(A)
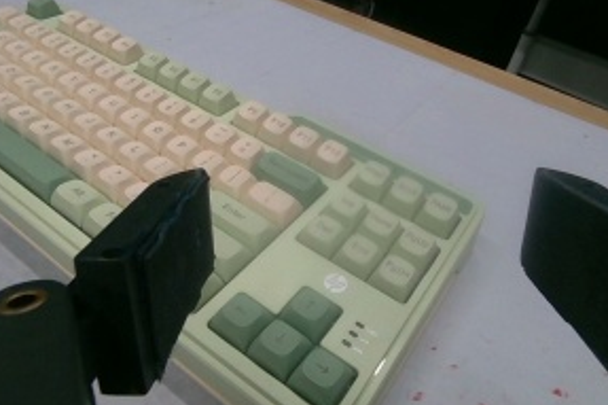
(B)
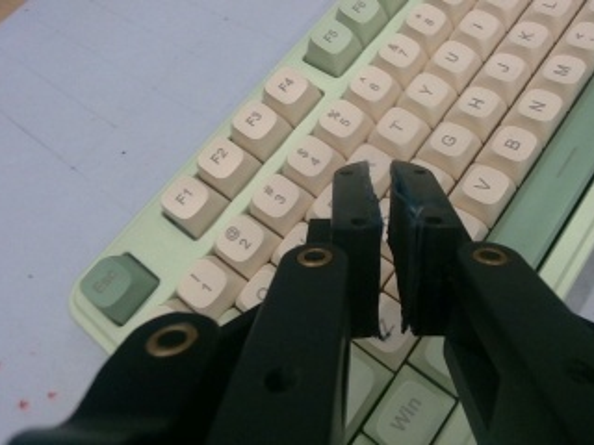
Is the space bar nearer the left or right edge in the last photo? right
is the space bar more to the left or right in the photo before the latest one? left
